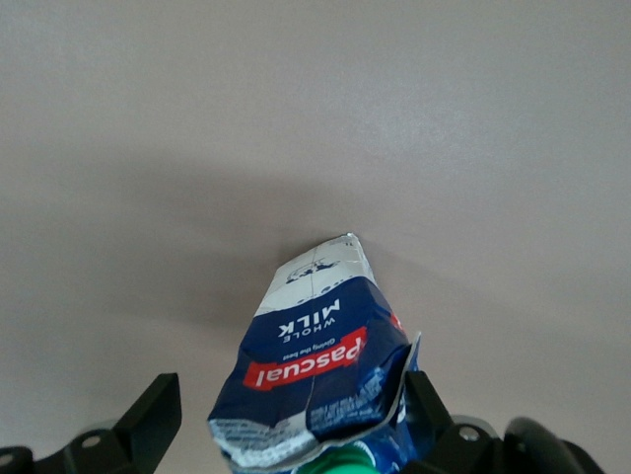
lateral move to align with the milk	right: 1.0cm
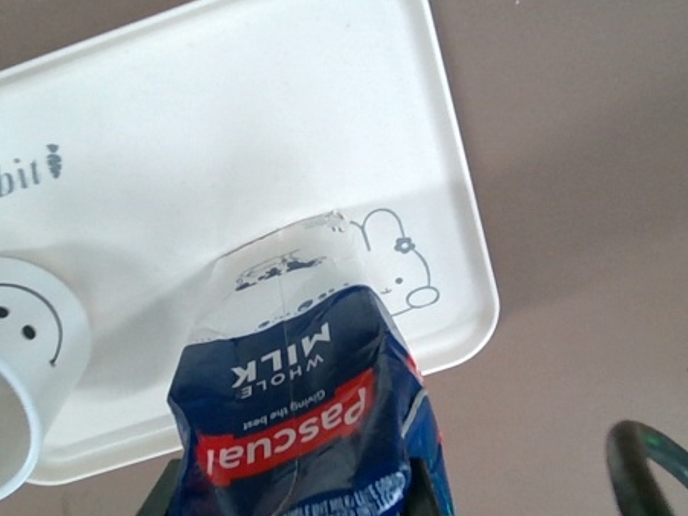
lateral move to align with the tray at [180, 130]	left: 6.2cm
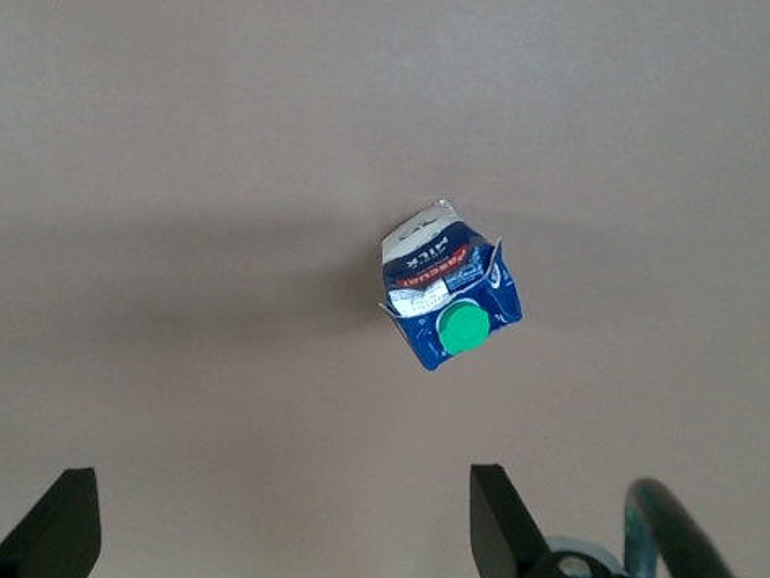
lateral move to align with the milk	right: 9.2cm
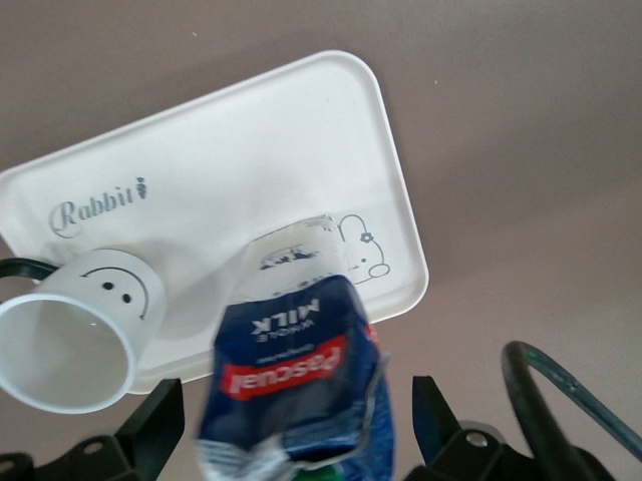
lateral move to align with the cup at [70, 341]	left: 17.5cm
